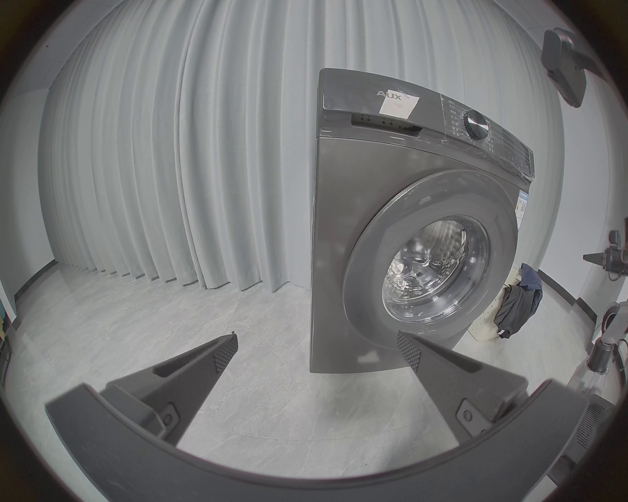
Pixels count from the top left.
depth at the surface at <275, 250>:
88.8 cm.
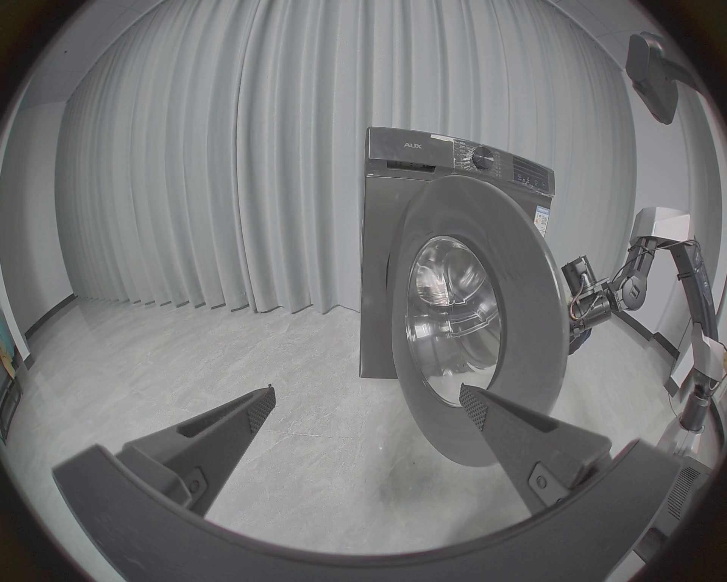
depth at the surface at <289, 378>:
74.7 cm.
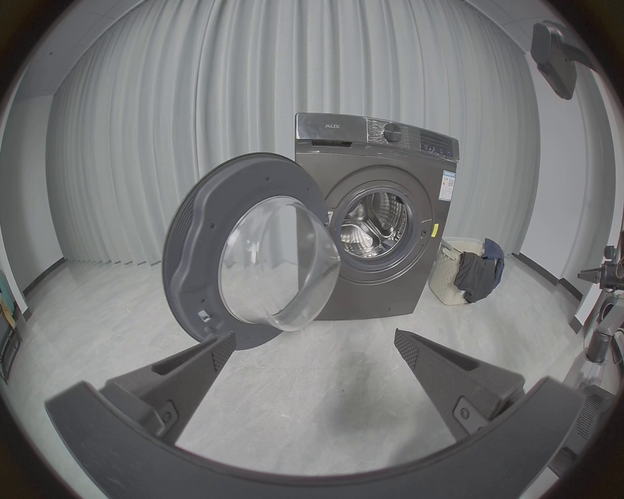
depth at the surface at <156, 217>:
101.0 cm.
